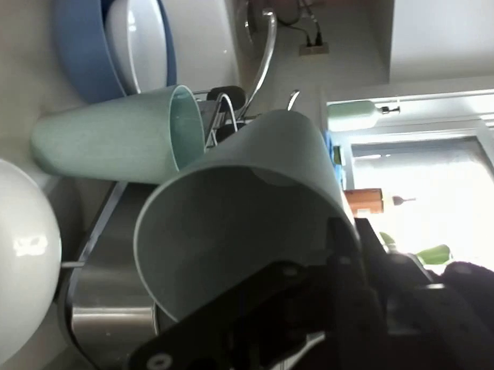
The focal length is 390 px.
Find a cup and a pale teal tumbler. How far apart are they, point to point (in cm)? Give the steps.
Cup: pixel (234, 217), depth: about 21.6 cm
Pale teal tumbler: pixel (127, 139), depth: about 31.3 cm
Gap across the image: about 11.2 cm
Depth gap = 31.3 - 21.6 = 9.7 cm
Straight-line distance = sqrt(gap across the image^2 + depth gap^2) = sqrt(11.2^2 + 9.7^2) = 14.8 cm
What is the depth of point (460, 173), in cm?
111.8
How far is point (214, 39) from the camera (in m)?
1.070
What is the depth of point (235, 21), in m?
1.231
